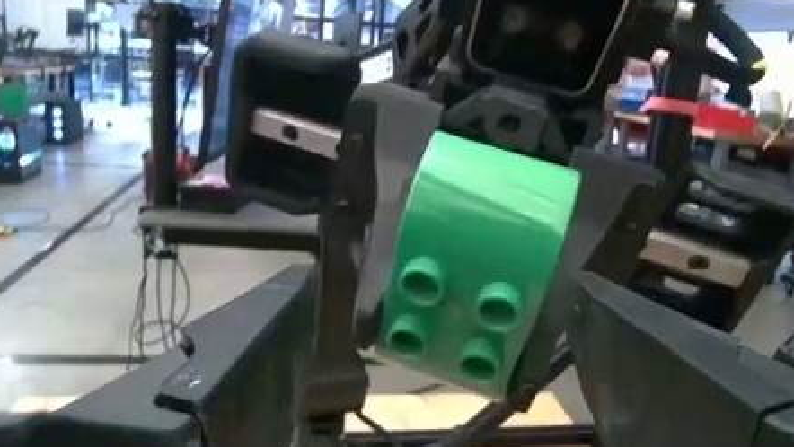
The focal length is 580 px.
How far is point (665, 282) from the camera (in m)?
0.206
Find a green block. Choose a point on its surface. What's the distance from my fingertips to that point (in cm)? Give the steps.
Where the fingertips would meet: at (450, 298), depth ≈ 11.0 cm
Green block: at (493, 196), depth ≈ 11.7 cm
Ahead = object depth − fingertip depth = 11.7 − 11.0 = 0.7 cm
Right of the fingertips ≈ 0.9 cm
Down from the fingertips ≈ -1.9 cm
Straight-line distance = √(ahead² + right² + down²) = √(0.7² + 0.9² + (-1.9)²) = 2.2 cm
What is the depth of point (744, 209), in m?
0.189
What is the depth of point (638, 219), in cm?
17.2
